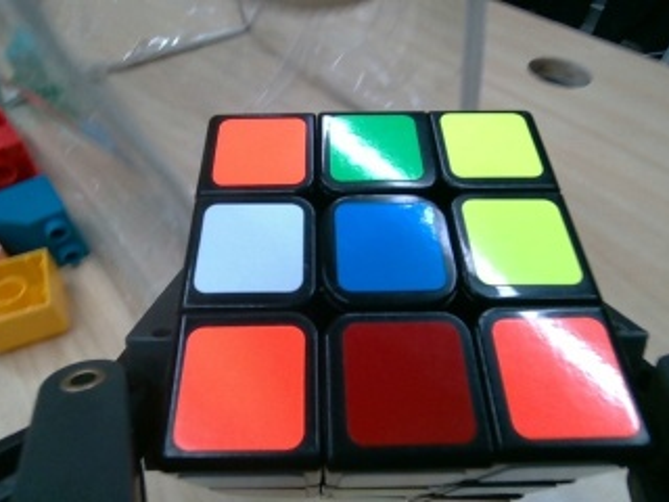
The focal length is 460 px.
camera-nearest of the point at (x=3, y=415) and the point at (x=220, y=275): the point at (x=220, y=275)
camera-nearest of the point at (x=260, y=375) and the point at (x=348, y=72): the point at (x=260, y=375)
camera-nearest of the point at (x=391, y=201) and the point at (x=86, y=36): the point at (x=391, y=201)
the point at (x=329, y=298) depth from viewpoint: 0.071m
